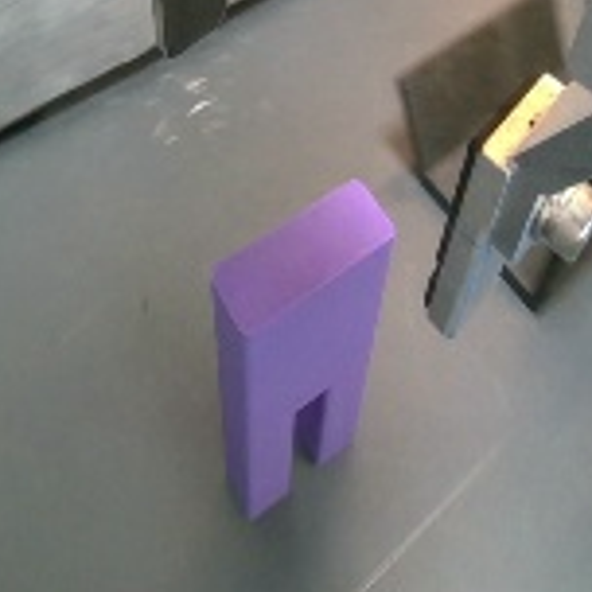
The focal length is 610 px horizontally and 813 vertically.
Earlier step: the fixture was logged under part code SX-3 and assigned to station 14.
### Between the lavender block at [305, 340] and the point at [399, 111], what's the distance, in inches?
about 8 in

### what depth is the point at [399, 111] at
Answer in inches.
about 14 in

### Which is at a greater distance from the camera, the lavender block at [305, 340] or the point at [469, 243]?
the lavender block at [305, 340]

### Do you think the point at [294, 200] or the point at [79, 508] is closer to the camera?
the point at [79, 508]

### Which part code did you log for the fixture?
SX-3

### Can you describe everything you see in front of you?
A purple block with a slot cut into its lower end stands upright on a plain grey surface. To the right are metallic gripper-like parts in front of a dark flat panel. A grey panel with a dark edge is partly visible in the upper left corner.

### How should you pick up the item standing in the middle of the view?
Grip it gently across its two broad, flat faces near the top and lift straight up so it doesn't tip over.

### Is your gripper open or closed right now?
I can't tell from this view, because the jaws aren't both plainly visible.

